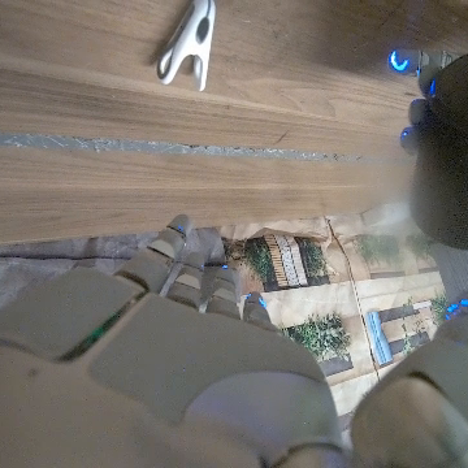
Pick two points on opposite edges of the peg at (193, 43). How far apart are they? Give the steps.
Physical size ≈ 2.7 cm
Endpoints: (170, 40), (210, 46)
Size in the image = √((210 - 170)² + (46 - 40)²) = 40 px
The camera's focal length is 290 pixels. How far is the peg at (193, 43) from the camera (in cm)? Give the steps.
Distance from the camera = focal length × physical size / size in the image = 290 × 2.7 / 40 = 19.6 cm
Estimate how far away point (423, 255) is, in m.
1.009
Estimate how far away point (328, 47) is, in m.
0.251
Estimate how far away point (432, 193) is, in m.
0.201
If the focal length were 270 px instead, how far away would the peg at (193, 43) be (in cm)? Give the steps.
Distance from the camera = focal length × physical size / size in the image = 270 × 2.7 / 40 = 18.2 cm
